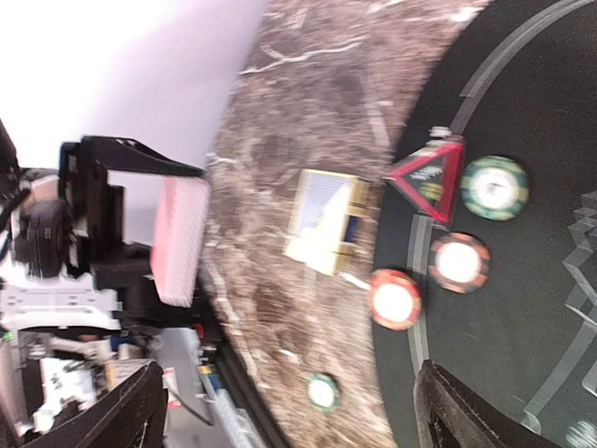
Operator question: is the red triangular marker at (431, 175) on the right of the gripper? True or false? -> True.
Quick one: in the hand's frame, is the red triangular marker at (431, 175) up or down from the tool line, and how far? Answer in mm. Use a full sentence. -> The up/down offset of the red triangular marker at (431, 175) from the tool axis, in the gripper frame, is 25 millimeters up.
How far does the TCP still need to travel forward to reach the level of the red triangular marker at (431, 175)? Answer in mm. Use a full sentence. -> The red triangular marker at (431, 175) lies ahead of the gripper tips, along the gripper axis, by 153 millimeters.
